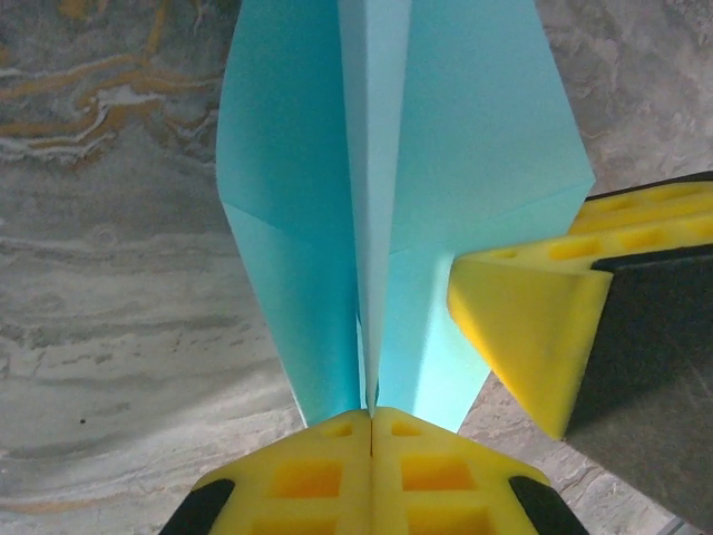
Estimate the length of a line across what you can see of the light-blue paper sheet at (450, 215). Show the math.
Actual span ≈ 7.2 cm
Opposite edges: (226, 215), (574, 215)
Apparent span = 574 - 226 = 348 px
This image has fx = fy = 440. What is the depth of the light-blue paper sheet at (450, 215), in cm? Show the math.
Depth = focal length · actual span / apparent span = 440 · 7.2 / 348 = 9.1 cm
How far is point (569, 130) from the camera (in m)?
0.087
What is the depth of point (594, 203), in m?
0.110
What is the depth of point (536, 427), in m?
0.170
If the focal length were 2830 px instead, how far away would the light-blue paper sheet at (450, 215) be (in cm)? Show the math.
Depth = focal length · actual span / apparent span = 2830 · 7.2 / 348 = 58.6 cm
